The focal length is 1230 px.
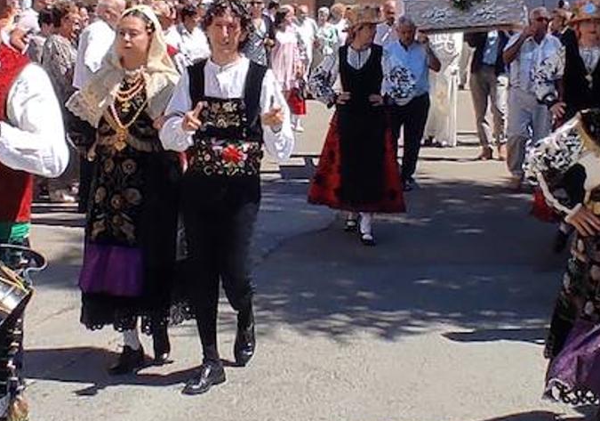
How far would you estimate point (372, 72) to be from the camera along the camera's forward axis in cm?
958

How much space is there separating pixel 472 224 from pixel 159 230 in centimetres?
472

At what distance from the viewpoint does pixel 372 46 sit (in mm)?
9607

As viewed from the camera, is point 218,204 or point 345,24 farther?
point 345,24

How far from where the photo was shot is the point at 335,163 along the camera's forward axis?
987cm

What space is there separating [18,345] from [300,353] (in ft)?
8.46

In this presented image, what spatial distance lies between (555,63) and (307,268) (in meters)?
2.45

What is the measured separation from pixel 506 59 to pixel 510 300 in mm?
5083

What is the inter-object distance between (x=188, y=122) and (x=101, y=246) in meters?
0.89

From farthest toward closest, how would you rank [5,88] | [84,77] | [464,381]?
1. [84,77]
2. [464,381]
3. [5,88]

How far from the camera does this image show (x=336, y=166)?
987 centimetres

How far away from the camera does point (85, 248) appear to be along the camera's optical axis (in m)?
6.31

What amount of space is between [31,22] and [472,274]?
15.0 ft

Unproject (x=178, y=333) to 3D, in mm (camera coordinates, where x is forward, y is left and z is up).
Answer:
(7124, 701, -706)

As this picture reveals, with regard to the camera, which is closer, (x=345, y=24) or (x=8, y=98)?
(x=8, y=98)

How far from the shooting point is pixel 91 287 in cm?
621

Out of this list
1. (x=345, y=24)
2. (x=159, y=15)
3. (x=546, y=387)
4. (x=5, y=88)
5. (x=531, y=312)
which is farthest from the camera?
(x=345, y=24)

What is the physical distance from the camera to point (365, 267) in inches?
349

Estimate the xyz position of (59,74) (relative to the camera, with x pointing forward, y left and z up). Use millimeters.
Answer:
(10727, 2105, 1189)

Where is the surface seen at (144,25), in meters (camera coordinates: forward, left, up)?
(6.04, 0.77, 0.91)

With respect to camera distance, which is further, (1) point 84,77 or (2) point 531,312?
(1) point 84,77

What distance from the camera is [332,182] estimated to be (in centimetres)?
989

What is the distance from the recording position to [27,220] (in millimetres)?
4477
